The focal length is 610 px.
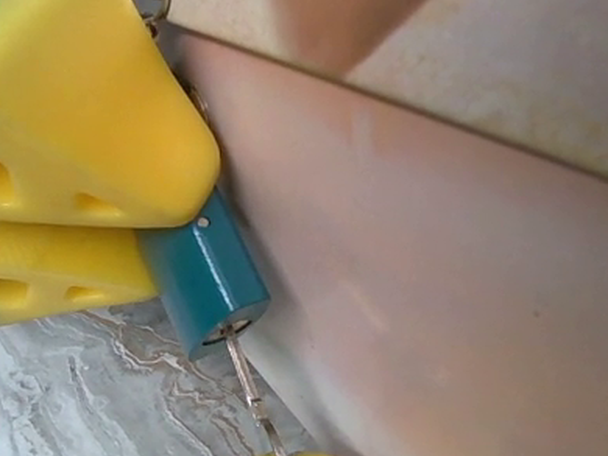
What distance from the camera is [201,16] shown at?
8.0cm

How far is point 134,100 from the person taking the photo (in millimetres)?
82

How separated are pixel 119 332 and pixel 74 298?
0.12 metres

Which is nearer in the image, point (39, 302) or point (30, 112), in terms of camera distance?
point (30, 112)

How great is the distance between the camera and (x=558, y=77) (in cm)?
4.1

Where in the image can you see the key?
(258, 403)

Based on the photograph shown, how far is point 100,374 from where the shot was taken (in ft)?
0.69

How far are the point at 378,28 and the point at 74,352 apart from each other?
0.20 m

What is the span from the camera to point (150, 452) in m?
0.19

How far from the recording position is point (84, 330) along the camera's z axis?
22.3 centimetres

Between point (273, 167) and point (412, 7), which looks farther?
point (273, 167)

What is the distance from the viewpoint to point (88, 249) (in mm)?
98

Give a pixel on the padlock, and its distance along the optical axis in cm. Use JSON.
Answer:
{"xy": [206, 287], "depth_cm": 8.7}

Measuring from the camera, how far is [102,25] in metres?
0.08

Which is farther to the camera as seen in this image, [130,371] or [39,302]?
[130,371]

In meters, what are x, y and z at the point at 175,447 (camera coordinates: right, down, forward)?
(-0.040, 0.069, 0.186)

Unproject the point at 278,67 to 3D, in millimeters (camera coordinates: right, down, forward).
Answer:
(-3, -18, 70)
